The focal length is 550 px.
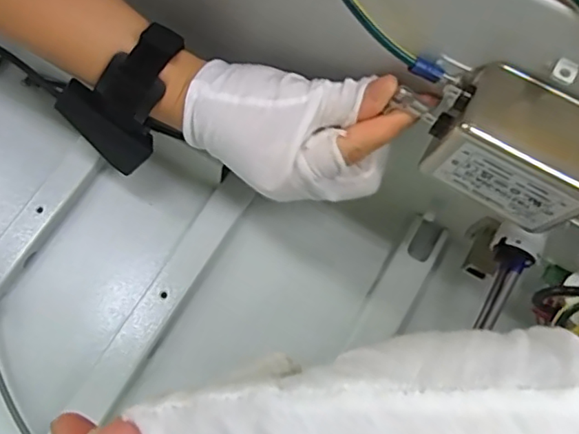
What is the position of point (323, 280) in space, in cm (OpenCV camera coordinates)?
(2.2, 4.5, 41.0)

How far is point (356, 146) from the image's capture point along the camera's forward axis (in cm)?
29.4

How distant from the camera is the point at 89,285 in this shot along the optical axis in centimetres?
38.0

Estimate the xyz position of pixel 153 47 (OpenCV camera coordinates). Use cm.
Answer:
(-7.8, -9.8, 30.3)

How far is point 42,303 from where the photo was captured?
0.37m

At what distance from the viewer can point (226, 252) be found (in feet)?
1.31

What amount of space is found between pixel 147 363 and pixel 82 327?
52mm

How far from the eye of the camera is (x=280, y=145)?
29.5 cm

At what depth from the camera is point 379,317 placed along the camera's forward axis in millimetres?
389

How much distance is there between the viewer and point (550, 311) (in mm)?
297

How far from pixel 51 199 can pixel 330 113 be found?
0.22m

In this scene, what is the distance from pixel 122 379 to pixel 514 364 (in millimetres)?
286

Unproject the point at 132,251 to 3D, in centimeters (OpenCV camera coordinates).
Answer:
(-11.4, 2.5, 38.9)

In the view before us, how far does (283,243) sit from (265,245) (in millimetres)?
14

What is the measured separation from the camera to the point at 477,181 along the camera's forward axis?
27.3 centimetres

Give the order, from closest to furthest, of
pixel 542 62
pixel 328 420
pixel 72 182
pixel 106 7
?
pixel 328 420
pixel 542 62
pixel 106 7
pixel 72 182

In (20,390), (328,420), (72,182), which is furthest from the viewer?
(72,182)

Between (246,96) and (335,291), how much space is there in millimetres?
172

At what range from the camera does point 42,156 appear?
0.39 metres

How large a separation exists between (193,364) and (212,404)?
269mm

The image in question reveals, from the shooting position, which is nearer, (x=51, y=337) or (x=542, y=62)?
(x=542, y=62)

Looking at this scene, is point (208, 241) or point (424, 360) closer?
point (424, 360)
